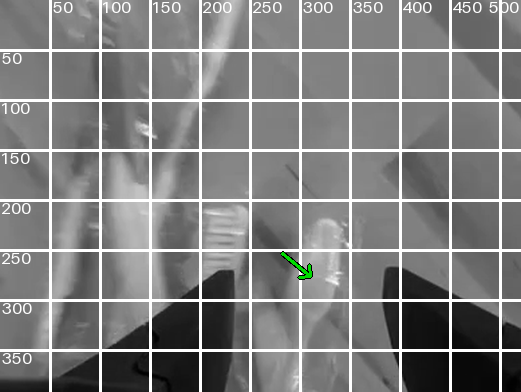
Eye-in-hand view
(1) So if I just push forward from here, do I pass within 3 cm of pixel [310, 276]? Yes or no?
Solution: Yes.
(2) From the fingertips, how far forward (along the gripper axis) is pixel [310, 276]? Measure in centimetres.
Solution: 3.0
